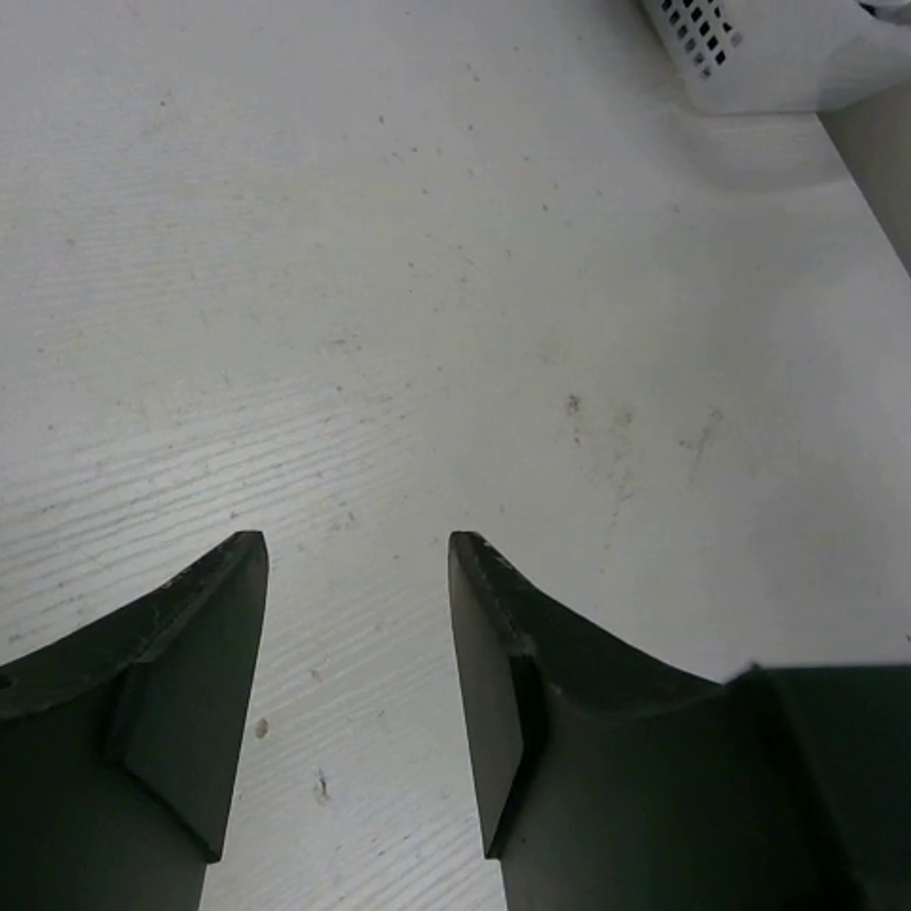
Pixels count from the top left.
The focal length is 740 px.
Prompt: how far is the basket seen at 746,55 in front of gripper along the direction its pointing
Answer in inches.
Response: 14.8

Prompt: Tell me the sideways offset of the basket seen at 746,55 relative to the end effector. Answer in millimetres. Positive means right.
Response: 222

